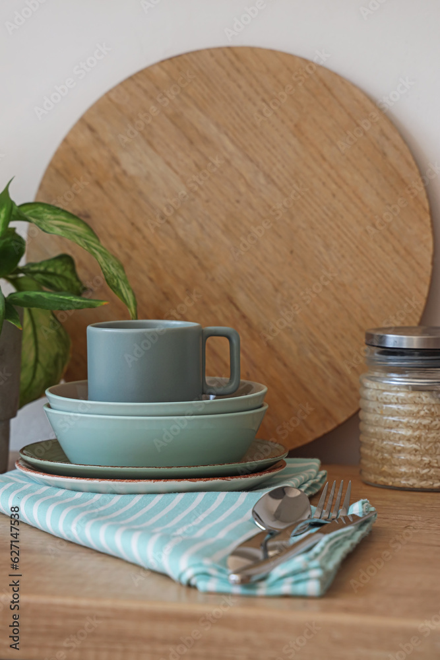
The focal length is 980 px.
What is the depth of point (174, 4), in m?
0.960
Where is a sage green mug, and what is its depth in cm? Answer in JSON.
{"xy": [154, 361], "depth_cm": 74.2}
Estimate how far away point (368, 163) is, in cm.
89.8
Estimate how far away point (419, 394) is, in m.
0.780
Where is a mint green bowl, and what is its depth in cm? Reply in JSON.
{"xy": [155, 437], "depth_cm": 71.6}
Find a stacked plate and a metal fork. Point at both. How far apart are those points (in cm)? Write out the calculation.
Stacked plate: pixel (153, 443), depth ≈ 71.8 cm
Metal fork: pixel (318, 515), depth ≈ 67.9 cm
Offset across the image ≈ 12.5 cm
Depth offset = 71.8 − 67.9 = 3.9 cm
Straight-line distance = √(offset across the image² + depth offset²) = √(12.5² + 3.9²) = 13.1 cm
